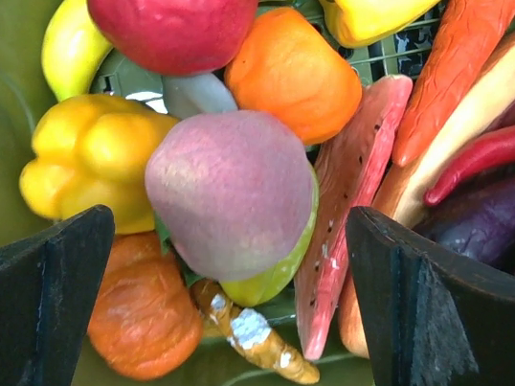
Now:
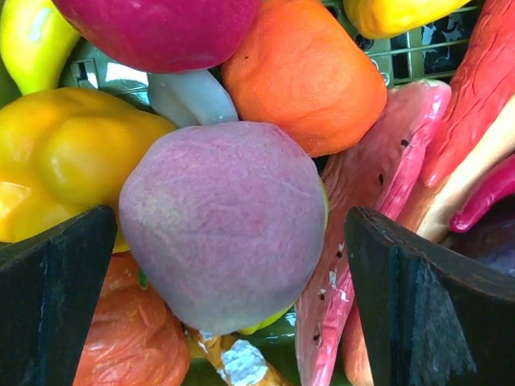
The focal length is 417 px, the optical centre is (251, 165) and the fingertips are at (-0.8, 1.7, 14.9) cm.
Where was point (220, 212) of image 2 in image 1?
[226, 172]
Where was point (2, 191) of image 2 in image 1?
[51, 174]
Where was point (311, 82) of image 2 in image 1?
[296, 78]
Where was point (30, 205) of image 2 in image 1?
[73, 184]
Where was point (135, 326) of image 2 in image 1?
[156, 289]
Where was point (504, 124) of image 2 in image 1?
[466, 113]
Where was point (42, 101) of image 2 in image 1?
[80, 102]
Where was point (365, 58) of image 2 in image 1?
[341, 59]
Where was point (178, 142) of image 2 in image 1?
[191, 123]
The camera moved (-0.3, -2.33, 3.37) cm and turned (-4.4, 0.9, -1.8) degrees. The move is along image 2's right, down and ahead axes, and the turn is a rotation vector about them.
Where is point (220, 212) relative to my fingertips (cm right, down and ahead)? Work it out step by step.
In image 1: (226, 172)
Lens distortion: small
Without the rotation = (226, 172) rotated by (4.4, -0.9, 1.8) degrees = (220, 139)
Shift in y = 139 - 212 = -73 px
Pixels from centre = 139 - 165 = -26 px
Depth = (focal length × move down - pixels from centre × move ahead) / shift = (417 × (-2.33) - (-26) × 3.37) / (-73) = (-971.61 - (-87.62)) / (-73) = -883.99 / (-73) = 12.1 cm
Right of the camera = (x - centre x) × depth / focal length = (220 - 251) × 12.1 / 417 = -0.9 cm
Down from the camera = (y - centre y) × depth / focal length = (212 - 165) × 12.1 / 417 = 1.4 cm
From the fingertips = (right, down, depth) - fingertips = (-0.9, 1.4, 12.1) - (-0.8, 1.7, 14.9) = (-0.1, -0.3, -2.8) cm
Is that point where the fingertips would close? no
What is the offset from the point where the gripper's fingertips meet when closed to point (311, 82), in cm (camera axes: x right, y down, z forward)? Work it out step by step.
In image 1: (296, 78)
Lens distortion: small
Without the rotation = (296, 78) rotated by (4.4, -0.9, 1.8) degrees = (293, 46)
Shift in y = 46 - 82 = -36 px
Pixels from centre = 46 - 165 = -119 px
Depth = (focal length × move down - pixels from centre × move ahead) / shift = (417 × (-2.33) - (-119) × 3.37) / (-36) = (-971.61 - (-401.03)) / (-36) = -570.58 / (-36) = 15.8 cm
Right of the camera = (x - centre x) × depth / focal length = (311 - 251) × 15.8 / 417 = 2.3 cm
Down from the camera = (y - centre y) × depth / focal length = (82 - 165) × 15.8 / 417 = -3.1 cm
From the fingertips = (right, down, depth) - fingertips = (2.3, -3.1, 15.8) - (-0.8, 1.7, 14.9) = (3.1, -4.8, 0.9) cm
Is that point where the fingertips would close? no
